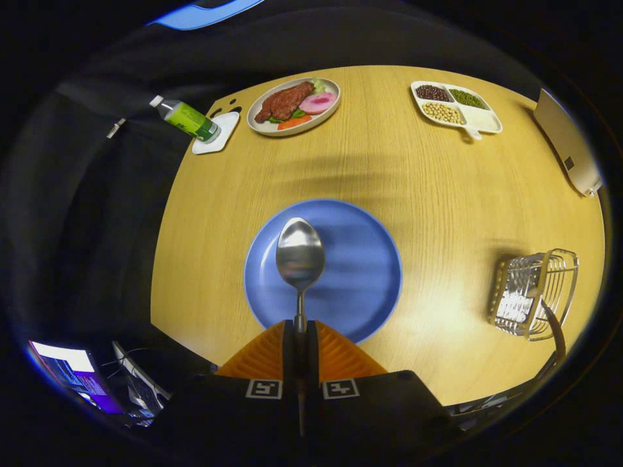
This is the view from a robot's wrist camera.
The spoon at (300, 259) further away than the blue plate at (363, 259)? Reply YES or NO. NO
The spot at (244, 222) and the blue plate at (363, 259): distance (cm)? about 20.9 centimetres
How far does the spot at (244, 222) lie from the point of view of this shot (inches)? about 13.7 inches
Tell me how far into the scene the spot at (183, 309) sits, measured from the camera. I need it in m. about 0.357 metres
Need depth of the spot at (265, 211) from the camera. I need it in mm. about 337 millimetres
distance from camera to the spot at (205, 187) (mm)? about 414 millimetres
